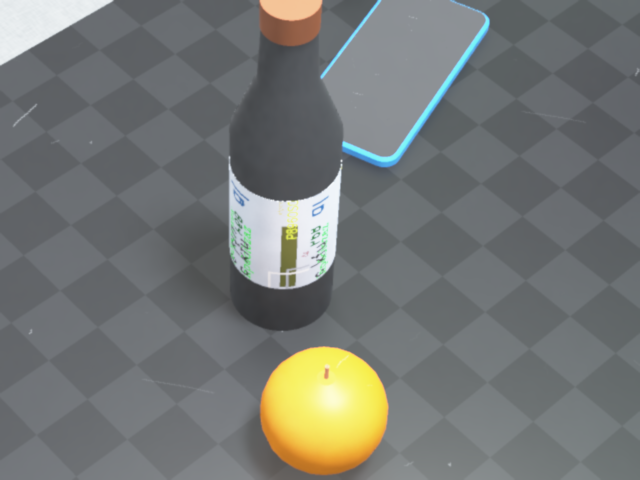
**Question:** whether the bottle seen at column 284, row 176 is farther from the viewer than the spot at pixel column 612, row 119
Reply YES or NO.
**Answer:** NO

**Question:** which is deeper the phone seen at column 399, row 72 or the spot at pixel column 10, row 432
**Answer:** The phone seen at column 399, row 72 sits farther back.

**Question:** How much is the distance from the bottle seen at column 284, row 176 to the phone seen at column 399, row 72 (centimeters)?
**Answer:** That's roughly 25.0 cm.

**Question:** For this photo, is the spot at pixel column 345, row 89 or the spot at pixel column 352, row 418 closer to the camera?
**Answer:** Going with the spot at pixel column 352, row 418.

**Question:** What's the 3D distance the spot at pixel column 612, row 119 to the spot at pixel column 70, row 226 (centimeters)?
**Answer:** That's roughly 35.2 cm.

